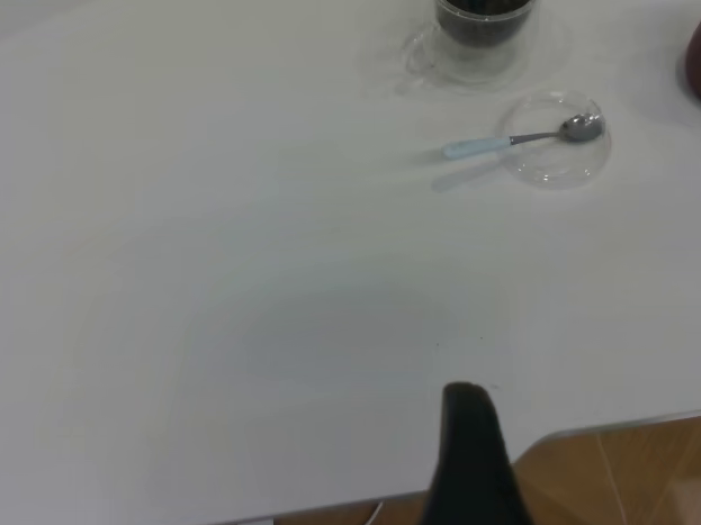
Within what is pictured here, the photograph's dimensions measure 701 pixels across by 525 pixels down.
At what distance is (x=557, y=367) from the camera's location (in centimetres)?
47.8

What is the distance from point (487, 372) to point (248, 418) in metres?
0.169

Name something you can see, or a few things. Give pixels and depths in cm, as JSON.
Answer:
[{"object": "spoon", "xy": [521, 138], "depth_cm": 56.0}]

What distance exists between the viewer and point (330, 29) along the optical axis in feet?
2.046

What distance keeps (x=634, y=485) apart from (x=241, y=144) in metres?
0.977

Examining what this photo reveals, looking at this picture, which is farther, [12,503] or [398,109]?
[398,109]

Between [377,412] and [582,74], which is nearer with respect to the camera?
[377,412]

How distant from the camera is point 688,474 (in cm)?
119.5

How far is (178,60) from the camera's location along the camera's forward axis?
61.5cm

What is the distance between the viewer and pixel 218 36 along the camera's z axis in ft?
2.052

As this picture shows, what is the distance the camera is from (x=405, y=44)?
613 mm

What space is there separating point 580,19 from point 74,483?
0.551 meters

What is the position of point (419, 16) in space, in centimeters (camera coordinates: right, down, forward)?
(6.2, -22.2, 62.6)

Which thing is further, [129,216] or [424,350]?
[129,216]

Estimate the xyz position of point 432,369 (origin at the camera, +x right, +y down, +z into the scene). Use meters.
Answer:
(0.058, 0.075, 0.481)

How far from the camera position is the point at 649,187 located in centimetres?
53.8

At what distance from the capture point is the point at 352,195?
547 mm

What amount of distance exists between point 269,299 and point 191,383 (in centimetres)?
8.1
